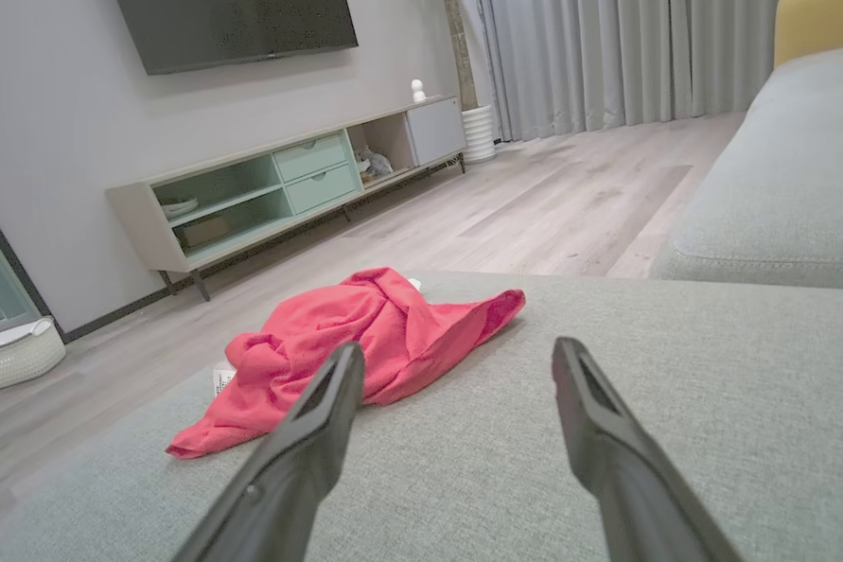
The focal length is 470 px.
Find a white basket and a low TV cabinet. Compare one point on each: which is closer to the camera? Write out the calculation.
White basket: pixel (10, 353), depth ≈ 154.0 cm
Low TV cabinet: pixel (289, 185), depth ≈ 213.8 cm
Compare the depths: 154.0 < 213.8
Closer to the camera: white basket
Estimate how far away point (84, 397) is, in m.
1.392
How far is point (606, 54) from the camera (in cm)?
326.3
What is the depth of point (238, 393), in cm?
35.8
